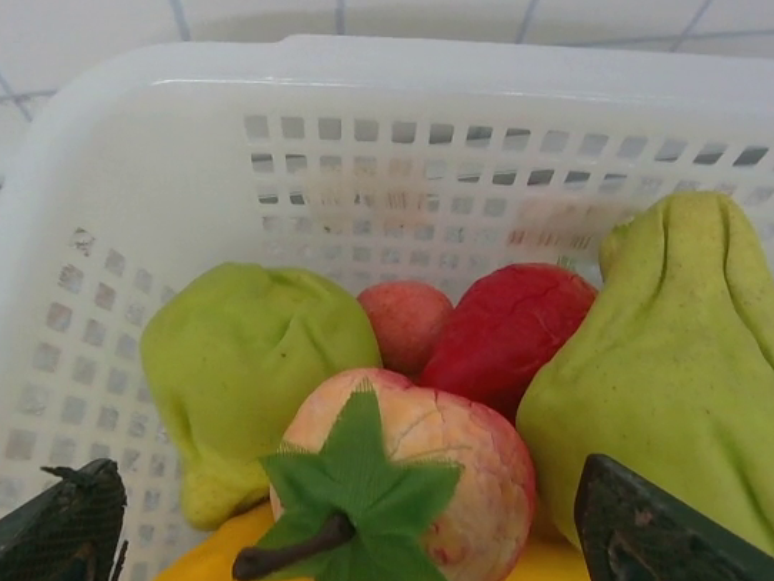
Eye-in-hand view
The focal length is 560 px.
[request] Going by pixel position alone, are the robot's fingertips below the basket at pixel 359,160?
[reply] Yes.
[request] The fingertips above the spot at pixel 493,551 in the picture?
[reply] Yes.
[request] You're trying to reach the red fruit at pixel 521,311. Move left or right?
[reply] Going by the photo, right.
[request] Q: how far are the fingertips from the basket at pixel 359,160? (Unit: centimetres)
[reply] About 10.3 centimetres straight-line.
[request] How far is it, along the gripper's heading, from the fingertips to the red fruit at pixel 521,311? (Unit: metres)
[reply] 0.076 metres more.
